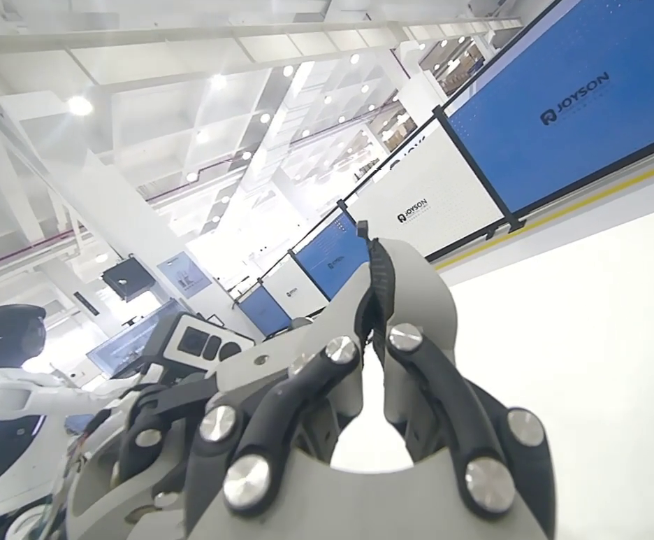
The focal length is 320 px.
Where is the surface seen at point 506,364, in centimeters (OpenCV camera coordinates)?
(20.4, 10.8, 31.9)

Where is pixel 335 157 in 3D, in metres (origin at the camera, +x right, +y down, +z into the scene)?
(0.232, -2.164, 6.013)

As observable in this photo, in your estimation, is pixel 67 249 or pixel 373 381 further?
pixel 67 249

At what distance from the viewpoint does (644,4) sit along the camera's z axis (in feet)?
3.675

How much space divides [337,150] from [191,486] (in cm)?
635.6

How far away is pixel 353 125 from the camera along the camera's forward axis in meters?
5.855

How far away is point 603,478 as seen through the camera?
17.3 centimetres

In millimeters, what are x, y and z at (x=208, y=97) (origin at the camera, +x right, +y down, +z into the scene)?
(-1358, -2100, 4121)

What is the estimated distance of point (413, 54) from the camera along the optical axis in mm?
5321

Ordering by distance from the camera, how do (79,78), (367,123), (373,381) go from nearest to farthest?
(373,381), (79,78), (367,123)

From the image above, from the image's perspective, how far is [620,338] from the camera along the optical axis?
23.1 centimetres

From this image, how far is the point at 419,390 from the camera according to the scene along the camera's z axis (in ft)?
0.261

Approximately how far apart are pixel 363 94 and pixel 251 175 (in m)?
2.527

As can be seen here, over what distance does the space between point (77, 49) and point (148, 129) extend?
117.7 cm

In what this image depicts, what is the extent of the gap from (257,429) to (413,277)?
63mm

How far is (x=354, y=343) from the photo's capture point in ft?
0.290

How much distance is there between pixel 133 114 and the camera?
12.637 feet

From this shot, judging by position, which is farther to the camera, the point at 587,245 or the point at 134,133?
the point at 134,133

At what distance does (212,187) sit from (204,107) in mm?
1677

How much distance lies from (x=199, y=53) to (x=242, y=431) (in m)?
4.156

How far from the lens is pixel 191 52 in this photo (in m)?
3.360

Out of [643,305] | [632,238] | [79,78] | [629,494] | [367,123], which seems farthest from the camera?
[367,123]

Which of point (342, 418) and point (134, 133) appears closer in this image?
point (342, 418)
